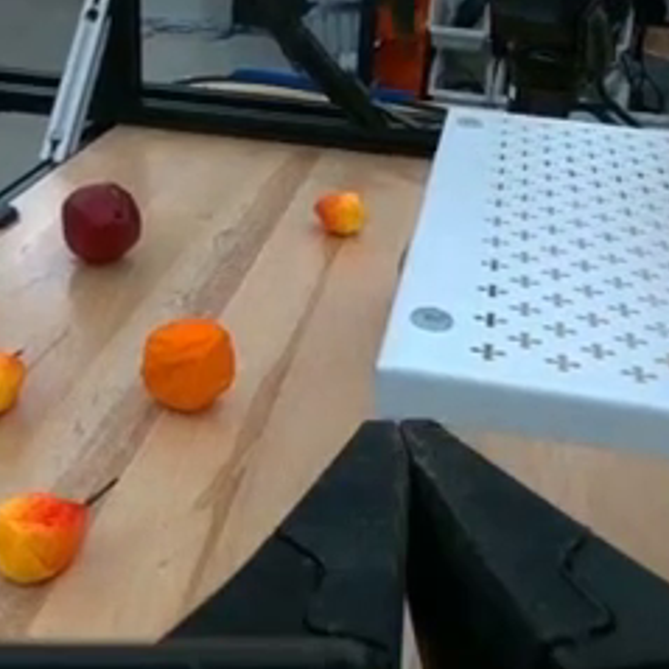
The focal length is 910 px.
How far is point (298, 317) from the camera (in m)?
0.496
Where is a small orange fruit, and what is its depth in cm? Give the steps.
Position in the image: (186, 356)
Endpoints: (188, 320), (188, 410)
Span in pixels = 410 - 320 = 90 px
True span ≈ 4.0 cm
Depth = focal length × true span / span in pixels = 910 × 4.0 / 90 = 40.4 cm
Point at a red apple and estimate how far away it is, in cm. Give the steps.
Position in the image: (99, 214)
Endpoints: (92, 187), (110, 260)
Span in pixels = √((110 - 92)² + (260 - 187)²) = 75 px
True span ≈ 4.5 cm
Depth = focal length × true span / span in pixels = 910 × 4.5 / 75 = 54.6 cm
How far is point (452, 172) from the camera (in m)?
0.304
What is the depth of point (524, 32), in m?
0.683
